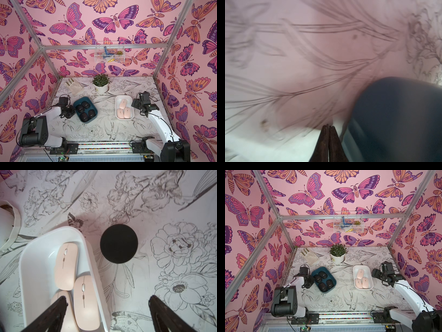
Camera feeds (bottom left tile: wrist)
Horizontal and vertical move so the jaws point at the small black round jar at (118,243)? Give it in centimetres. Use a full sentence. Pointing the fingers straight at the small black round jar at (118,243) calls for a shift of 1.9 centimeters right and 2.3 centimeters up.
